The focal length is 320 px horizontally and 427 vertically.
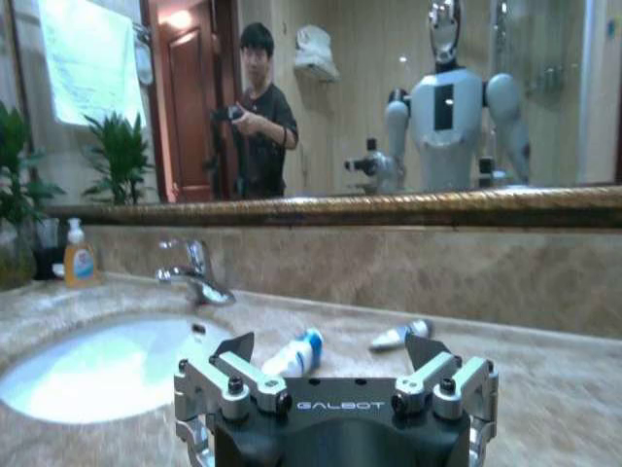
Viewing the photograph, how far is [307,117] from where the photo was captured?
281.9 cm

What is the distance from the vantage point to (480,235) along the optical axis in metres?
0.544

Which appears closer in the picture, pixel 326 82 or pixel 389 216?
pixel 389 216

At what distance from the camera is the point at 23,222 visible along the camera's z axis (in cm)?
108.4

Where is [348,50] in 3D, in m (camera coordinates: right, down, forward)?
(0.337, -1.380, 3.057)

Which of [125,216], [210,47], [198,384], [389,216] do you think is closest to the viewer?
[198,384]

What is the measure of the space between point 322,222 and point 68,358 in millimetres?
539

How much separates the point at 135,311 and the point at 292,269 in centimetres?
40.2

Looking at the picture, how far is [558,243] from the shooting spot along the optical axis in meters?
0.494

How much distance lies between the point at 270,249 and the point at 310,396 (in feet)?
2.078

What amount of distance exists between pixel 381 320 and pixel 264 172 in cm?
134.9

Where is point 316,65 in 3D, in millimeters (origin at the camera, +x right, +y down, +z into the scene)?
(22, -1072, 2589)

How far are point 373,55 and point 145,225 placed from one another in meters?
2.602

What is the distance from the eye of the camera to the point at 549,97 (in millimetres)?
2355

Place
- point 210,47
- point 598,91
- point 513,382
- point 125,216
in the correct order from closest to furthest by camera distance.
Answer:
point 513,382, point 125,216, point 598,91, point 210,47

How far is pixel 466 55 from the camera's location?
255.1 cm

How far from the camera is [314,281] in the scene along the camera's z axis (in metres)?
0.708

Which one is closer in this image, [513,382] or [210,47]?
[513,382]

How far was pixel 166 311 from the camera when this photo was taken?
0.774m

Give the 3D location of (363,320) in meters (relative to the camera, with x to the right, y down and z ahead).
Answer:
(0.097, 0.115, 0.609)

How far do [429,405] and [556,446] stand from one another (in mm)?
293

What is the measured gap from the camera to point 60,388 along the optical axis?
513 millimetres

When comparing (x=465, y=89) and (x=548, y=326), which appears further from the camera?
(x=465, y=89)
